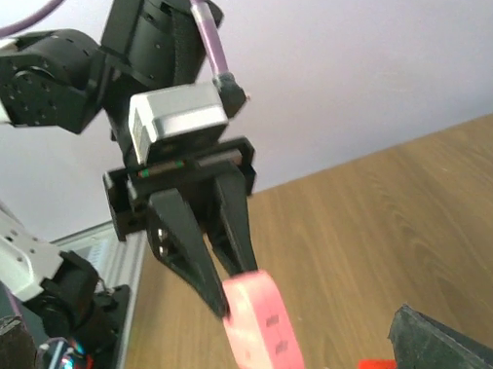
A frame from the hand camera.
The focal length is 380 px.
The approach depth from the fingertips to the red cube adapter at (259, 329) is about 0.062 m.
Taken left-right from the claw, the red cube adapter at (259, 329) is located 0.022 m to the right.
